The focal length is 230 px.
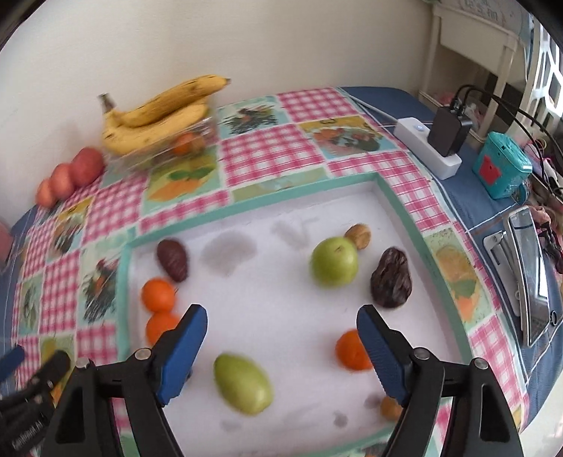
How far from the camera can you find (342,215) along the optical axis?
23.6 cm

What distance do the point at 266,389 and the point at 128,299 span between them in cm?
16.2

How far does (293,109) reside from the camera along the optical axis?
0.376m

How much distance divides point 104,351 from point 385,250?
0.314 m

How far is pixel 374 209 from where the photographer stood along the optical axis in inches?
9.37

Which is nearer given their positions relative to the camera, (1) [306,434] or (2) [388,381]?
(2) [388,381]

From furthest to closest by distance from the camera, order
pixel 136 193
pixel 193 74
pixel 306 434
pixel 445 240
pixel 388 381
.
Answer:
pixel 193 74
pixel 136 193
pixel 445 240
pixel 306 434
pixel 388 381

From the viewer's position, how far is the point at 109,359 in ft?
0.544

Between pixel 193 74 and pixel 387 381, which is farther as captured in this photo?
pixel 193 74

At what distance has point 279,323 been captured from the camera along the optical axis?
0.598ft

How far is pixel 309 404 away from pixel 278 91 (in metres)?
0.509

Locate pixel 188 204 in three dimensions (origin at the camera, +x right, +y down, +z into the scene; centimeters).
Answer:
(-11.1, -3.1, 25.9)

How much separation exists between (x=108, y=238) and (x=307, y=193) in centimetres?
26.7

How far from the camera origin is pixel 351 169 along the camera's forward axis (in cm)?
26.8

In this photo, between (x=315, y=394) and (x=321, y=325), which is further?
(x=321, y=325)

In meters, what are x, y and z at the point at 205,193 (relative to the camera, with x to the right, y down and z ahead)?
(-0.092, -0.044, 0.266)

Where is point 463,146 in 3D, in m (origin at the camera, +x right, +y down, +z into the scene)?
(0.349, -0.167, 0.317)

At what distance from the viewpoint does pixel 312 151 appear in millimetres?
290

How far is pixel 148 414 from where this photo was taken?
0.127ft

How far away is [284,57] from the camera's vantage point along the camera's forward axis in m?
0.361

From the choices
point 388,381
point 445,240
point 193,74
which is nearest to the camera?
point 388,381

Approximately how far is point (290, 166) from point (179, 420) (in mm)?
302

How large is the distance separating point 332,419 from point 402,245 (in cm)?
17.7
